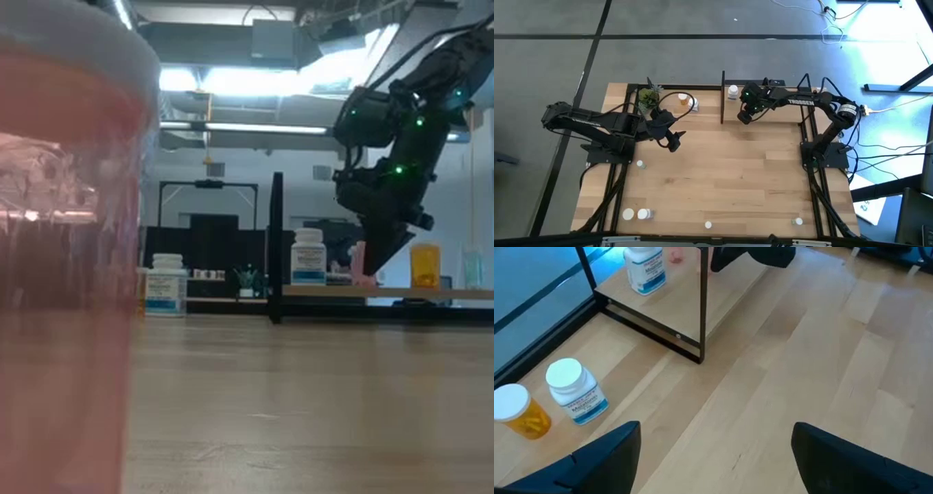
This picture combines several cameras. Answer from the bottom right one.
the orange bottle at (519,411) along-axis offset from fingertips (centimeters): 17
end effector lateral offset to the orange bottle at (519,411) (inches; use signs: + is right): -8
